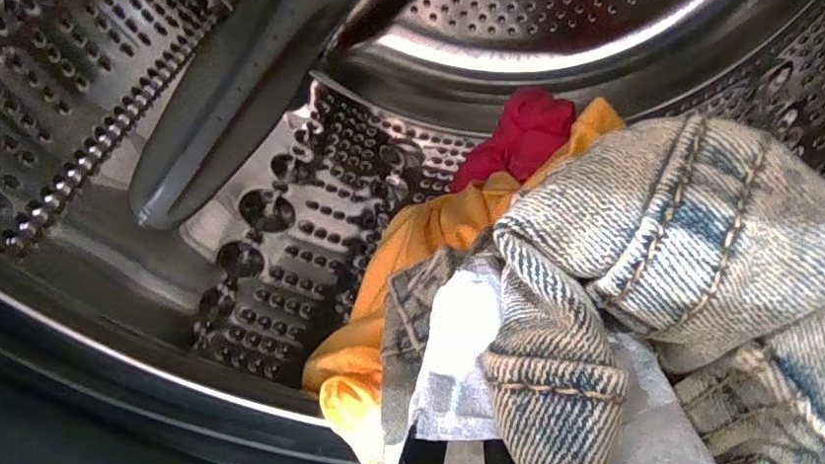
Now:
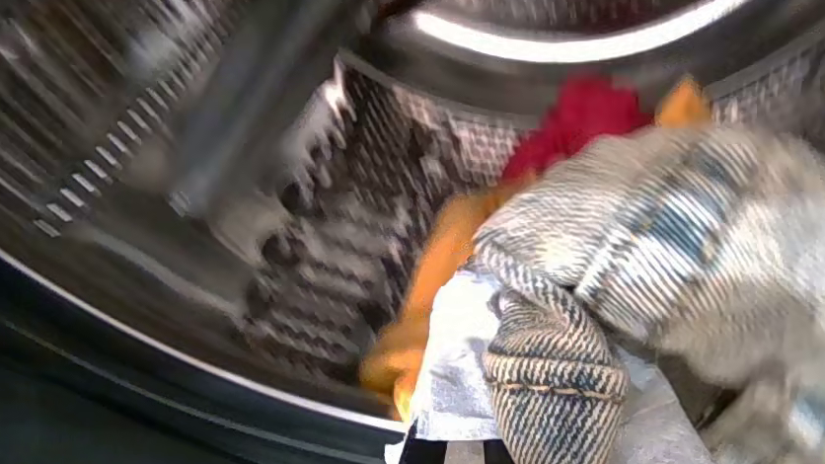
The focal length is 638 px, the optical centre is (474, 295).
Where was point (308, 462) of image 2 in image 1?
[237, 454]
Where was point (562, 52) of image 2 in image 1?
[515, 69]
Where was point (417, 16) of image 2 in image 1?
[382, 34]
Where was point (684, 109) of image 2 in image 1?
[595, 126]
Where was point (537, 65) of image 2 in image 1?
[490, 82]
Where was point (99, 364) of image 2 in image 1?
[42, 364]
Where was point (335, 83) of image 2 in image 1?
[303, 96]
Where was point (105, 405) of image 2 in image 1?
[46, 401]
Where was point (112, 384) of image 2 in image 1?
[54, 382]
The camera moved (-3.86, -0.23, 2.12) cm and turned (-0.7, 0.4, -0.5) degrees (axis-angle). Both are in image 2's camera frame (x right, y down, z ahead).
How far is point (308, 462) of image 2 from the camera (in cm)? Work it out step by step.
Same point in image 1: (237, 454)
Lens distortion: small
Without the rotation = (237, 454) rotated by (0.7, -0.4, 0.5) degrees = (231, 444)
Parallax in x = 231 - 308 = -77 px
Pixels from centre = 231 - 474 = -243 px
Depth = (focal length * move right - pixels from centre * move ahead) / parallax = (638 * (-3.86) - (-243) * 2.12) / (-77) = (-2462.68 - (-515.16)) / (-77) = -1947.52 / (-77) = 25.3 cm
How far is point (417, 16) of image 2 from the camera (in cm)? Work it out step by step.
Same point in image 1: (382, 34)
Lens distortion: small
Without the rotation = (382, 34) rotated by (0.7, -0.4, 0.5) degrees = (379, 24)
Parallax in x = 379 - 417 = -38 px
Pixels from centre = 379 - 474 = -95 px
Depth = (focal length * move right - pixels from centre * move ahead) / parallax = (638 * (-3.86) - (-95) * 2.12) / (-38) = (-2462.68 - (-201.4)) / (-38) = -2261.28 / (-38) = 59.5 cm
